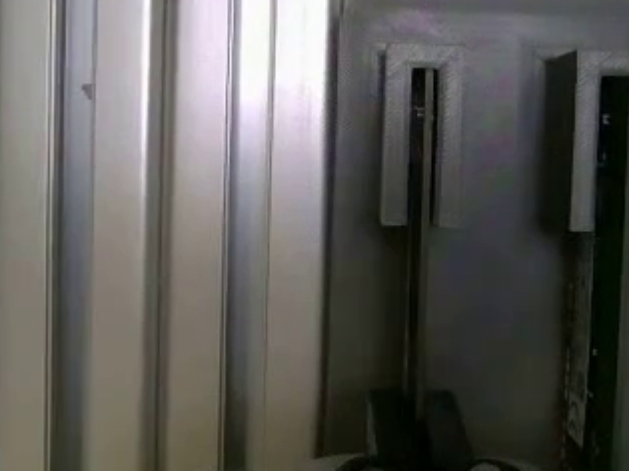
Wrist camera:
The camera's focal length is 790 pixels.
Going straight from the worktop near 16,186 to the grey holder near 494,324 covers 11 cm.
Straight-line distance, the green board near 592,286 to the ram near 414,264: 4 cm.
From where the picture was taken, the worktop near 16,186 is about 18 cm away.
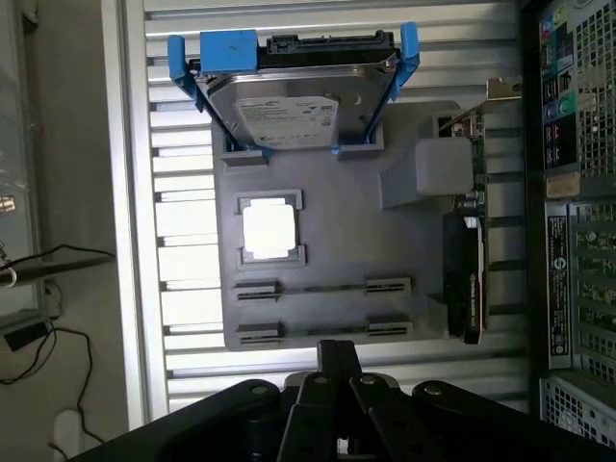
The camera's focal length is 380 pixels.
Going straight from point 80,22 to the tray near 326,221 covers 126 cm.
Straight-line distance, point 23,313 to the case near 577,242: 127 cm.
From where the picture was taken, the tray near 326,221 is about 33 cm away.
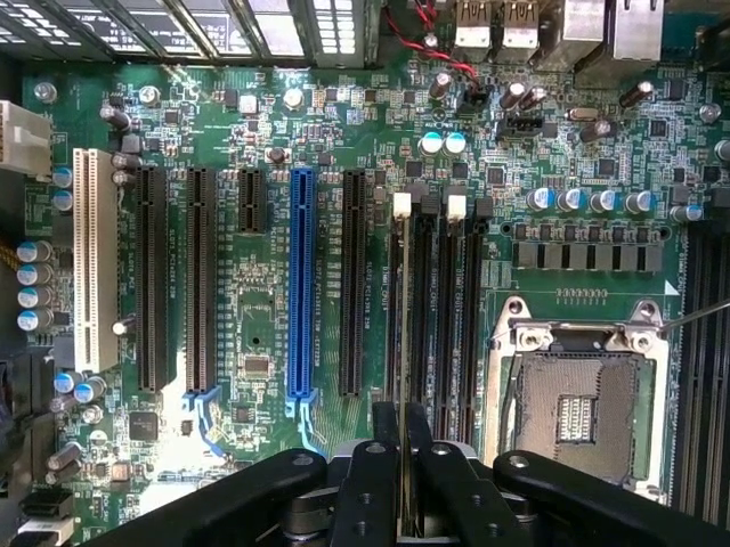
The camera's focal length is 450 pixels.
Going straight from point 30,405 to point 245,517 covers 14 cm.
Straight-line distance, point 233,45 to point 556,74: 13 cm.
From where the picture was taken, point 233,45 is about 17 cm away.
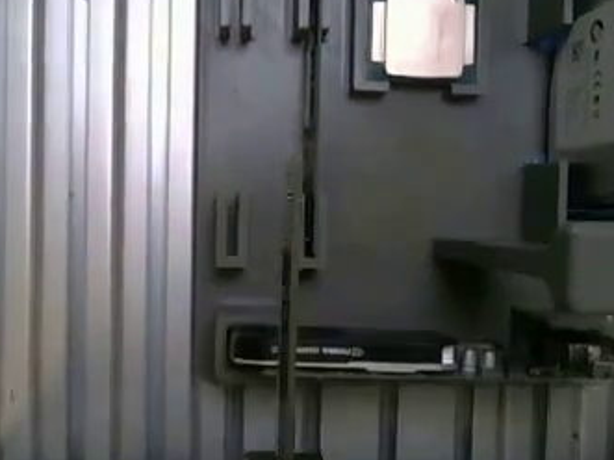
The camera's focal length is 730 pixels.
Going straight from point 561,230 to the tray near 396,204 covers 13 cm.
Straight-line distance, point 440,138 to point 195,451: 20 cm.
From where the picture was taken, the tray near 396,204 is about 37 cm away.
